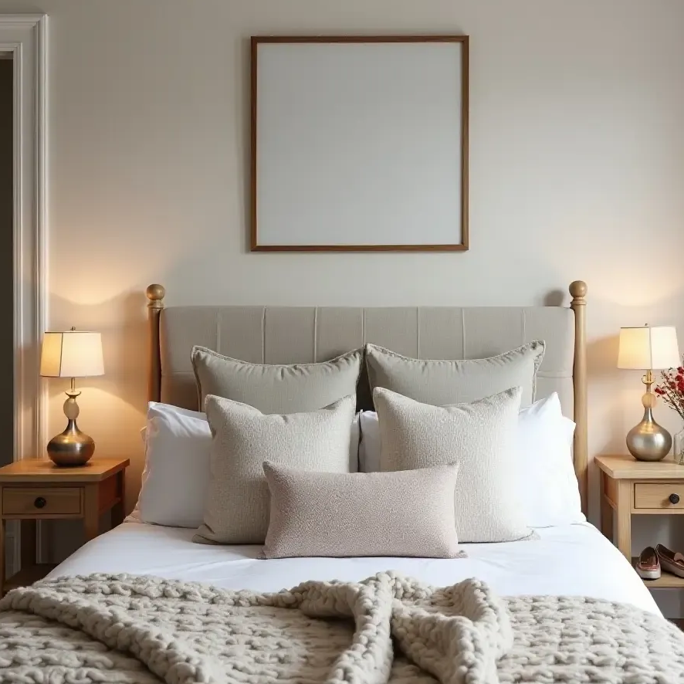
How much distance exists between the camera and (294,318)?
121 inches

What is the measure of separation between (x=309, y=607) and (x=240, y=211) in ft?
6.44

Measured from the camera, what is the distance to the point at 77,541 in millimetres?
3282

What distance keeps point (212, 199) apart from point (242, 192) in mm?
123

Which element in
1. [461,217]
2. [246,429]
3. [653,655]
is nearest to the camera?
[653,655]

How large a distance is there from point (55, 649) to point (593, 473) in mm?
2304

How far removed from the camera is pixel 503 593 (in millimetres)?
1865

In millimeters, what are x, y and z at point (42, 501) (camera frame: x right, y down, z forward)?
(-1061, 564, 2888)

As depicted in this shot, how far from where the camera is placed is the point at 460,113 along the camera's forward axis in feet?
10.5

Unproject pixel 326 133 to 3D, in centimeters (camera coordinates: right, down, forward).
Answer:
(-6, -82, 321)

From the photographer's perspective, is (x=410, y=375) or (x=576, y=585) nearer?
(x=576, y=585)

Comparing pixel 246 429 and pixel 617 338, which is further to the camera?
pixel 617 338

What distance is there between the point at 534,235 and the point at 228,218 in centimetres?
121

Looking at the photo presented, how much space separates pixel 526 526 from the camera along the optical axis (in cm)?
245

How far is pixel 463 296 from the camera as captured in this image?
126 inches

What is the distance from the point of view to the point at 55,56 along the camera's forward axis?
325 centimetres

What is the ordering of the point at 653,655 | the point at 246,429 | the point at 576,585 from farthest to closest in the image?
the point at 246,429 → the point at 576,585 → the point at 653,655

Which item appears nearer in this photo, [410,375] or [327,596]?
[327,596]

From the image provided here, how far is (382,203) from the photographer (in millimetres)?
3200

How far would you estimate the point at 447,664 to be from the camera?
1.26 m

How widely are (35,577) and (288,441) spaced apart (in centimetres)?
134

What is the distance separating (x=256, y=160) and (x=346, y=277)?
58cm

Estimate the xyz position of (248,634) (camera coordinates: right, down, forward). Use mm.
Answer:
(-173, 546, 1514)
